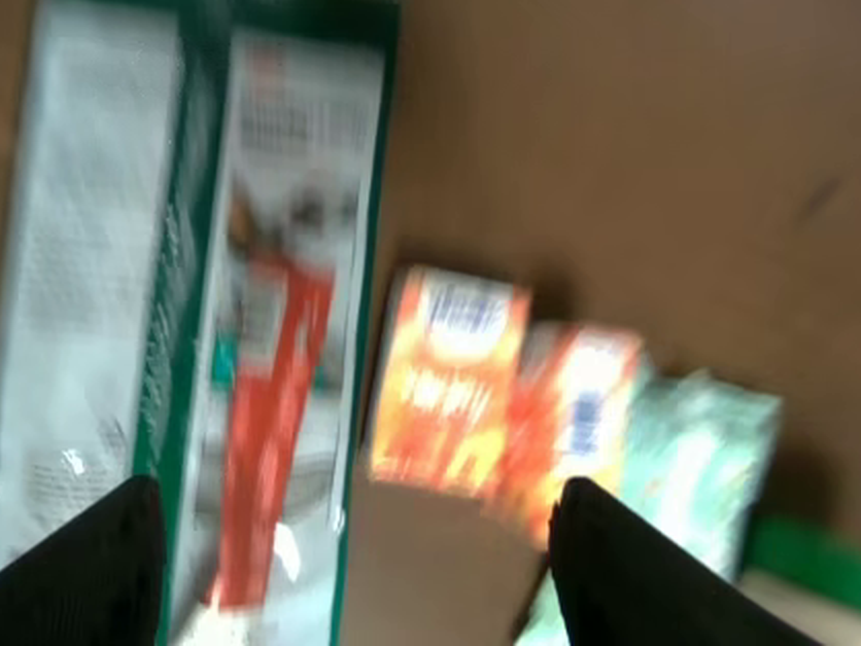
If grasping right here misses the orange packet at (460, 313), was the gripper too far to the left or right in the camera view? -> left
To bring the package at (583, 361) within the gripper's grasp, should the gripper travel toward the camera image's right side? -> yes
Would tapping the package from the right move it closer to the middle of the image? -> yes
